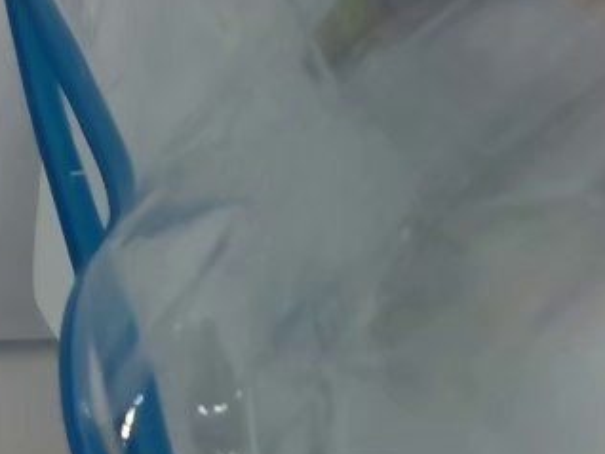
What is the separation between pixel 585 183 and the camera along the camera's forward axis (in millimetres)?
295

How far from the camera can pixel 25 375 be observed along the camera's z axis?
4.596 feet

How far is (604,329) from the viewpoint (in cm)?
28.3

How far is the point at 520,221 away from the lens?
30.6cm

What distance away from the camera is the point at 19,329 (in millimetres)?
934

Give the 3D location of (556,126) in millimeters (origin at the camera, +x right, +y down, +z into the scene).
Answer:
(66, -26, 304)

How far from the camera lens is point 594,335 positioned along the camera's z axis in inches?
11.16

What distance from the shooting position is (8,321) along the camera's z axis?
3.050 feet

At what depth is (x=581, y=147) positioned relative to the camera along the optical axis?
0.298m

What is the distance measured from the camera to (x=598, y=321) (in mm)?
284

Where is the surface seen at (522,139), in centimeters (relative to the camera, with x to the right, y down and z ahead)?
(5.9, -2.3, 31.1)
